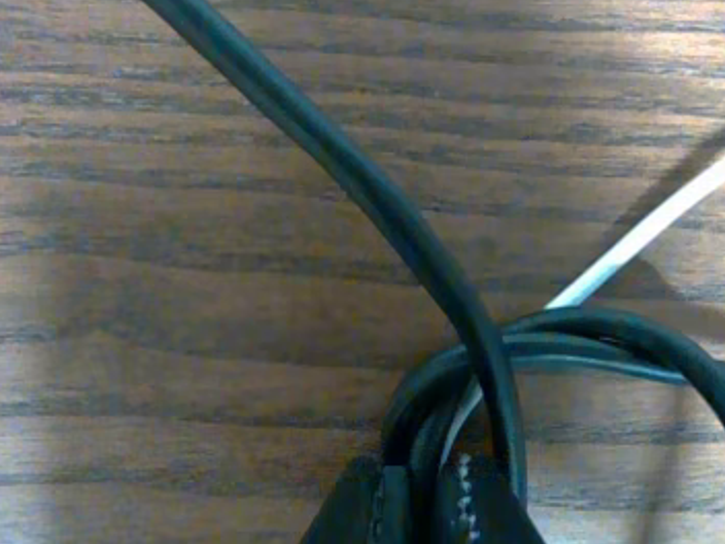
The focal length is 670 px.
Input: Find the depth of the spot at pixel <651, 44>. Round it. Reply in plain English.
Output: Roughly 0.10 meters from the viewpoint.
Input: How far does the spot at pixel <557, 79> lie from the point of view of this shot? Round it. Reply in plain English.
Output: Somewhere near 0.10 meters.
Input: From this vantage point, how far off is the spot at pixel <662, 250>? Round it. Reply in plain English.
Output: Its depth is about 0.10 meters.
Input: If you measured straight from the spot at pixel <557, 79> to the spot at pixel <266, 299> with a ruler, what would you get? Round it. Reply in plain English.
Output: About 0.05 meters.
Input: Using depth, how far is the spot at pixel <651, 44> from the spot at pixel <542, 439>? Round it. Reply in plain English.
Output: roughly 0.06 meters
